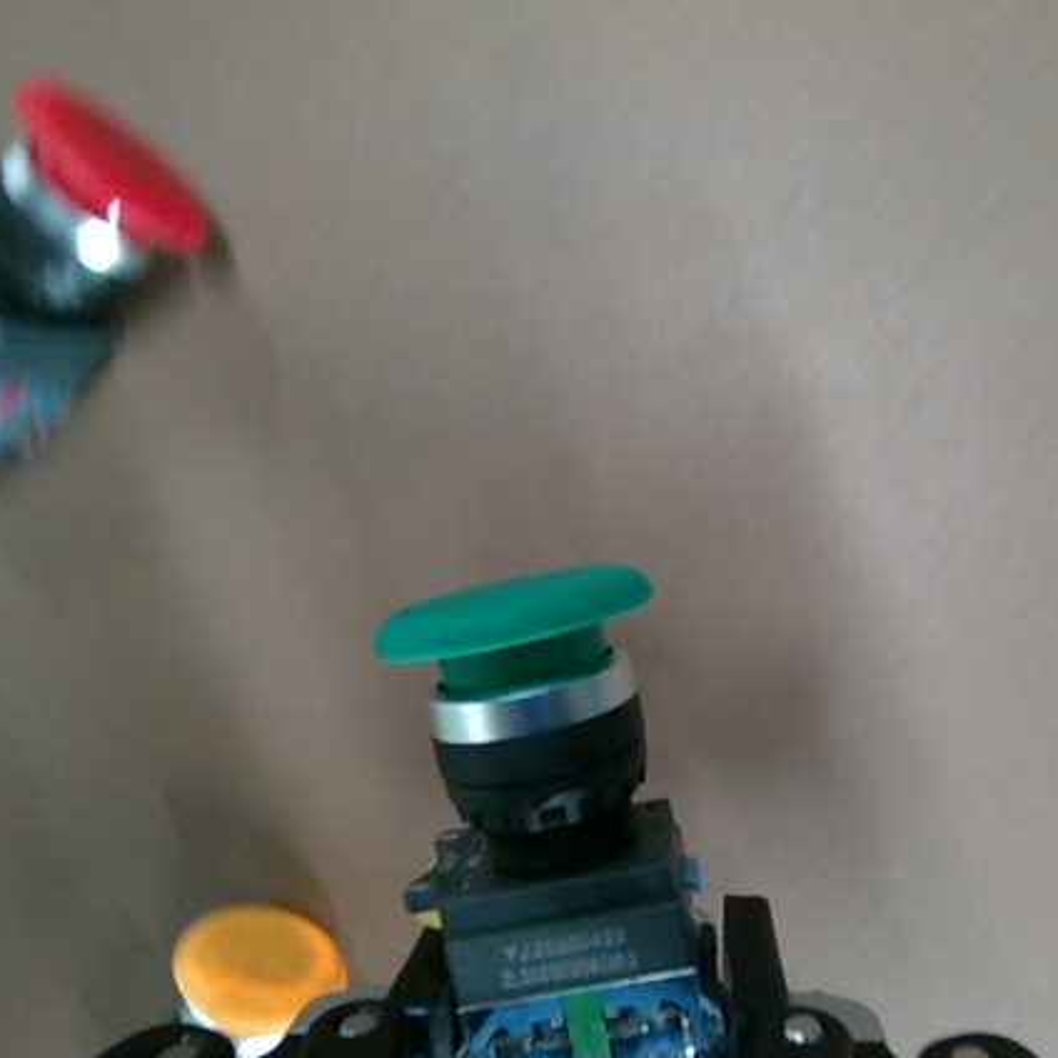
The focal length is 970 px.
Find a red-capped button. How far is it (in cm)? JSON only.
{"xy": [88, 155], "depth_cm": 18.4}
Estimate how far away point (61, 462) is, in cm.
22.7
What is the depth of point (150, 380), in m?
0.223
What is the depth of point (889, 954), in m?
0.238
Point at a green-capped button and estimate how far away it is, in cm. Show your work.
Pixel: (510, 635)
Endpoints: (383, 660), (632, 610)
Span in pixels = sqrt((632 - 383)^2 + (660 - 610)^2) = 254 px
Real span ≈ 3.6 cm
Distance = focal length * real span / span in pixels = 970 * 3.6 / 254 = 13.7 cm
